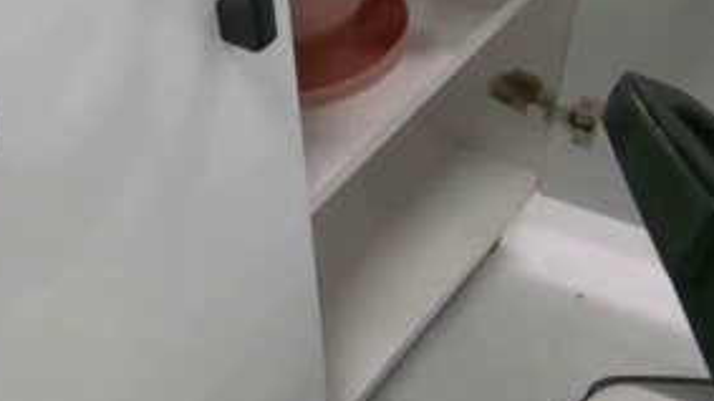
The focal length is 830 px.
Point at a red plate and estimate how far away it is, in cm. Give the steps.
Location: (349, 56)
Opposite edges: (336, 28), (376, 80)
Apparent span = √((376 − 336)² + (80 − 28)²) = 66 px
Real span ≈ 4.7 cm
Depth = focal length × real span ÷ apparent span = 830 × 4.7 ÷ 66 = 59.1 cm
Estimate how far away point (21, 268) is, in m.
0.29
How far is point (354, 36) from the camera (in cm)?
57.4
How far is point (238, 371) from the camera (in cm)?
46.7
